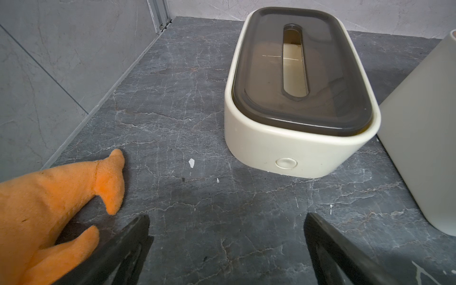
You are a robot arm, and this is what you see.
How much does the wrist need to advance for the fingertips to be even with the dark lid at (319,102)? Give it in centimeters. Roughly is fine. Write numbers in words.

six centimetres

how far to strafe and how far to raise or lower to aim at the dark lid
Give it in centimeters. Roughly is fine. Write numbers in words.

seven centimetres to the right, five centimetres up

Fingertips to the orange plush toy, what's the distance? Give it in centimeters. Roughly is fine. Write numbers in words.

fourteen centimetres

